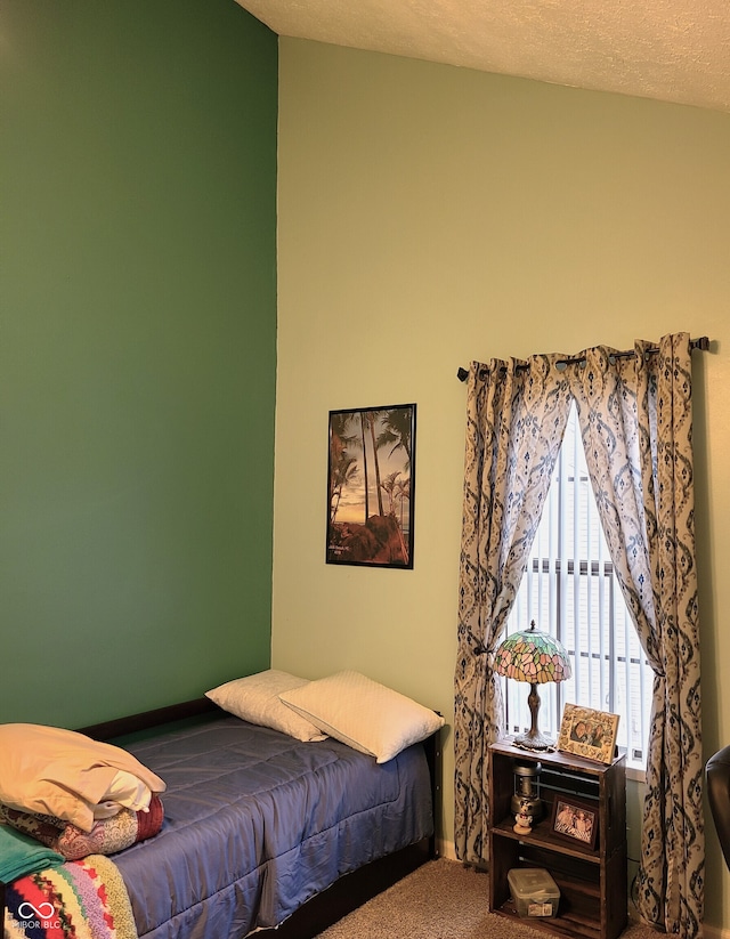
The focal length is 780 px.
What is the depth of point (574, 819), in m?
2.814
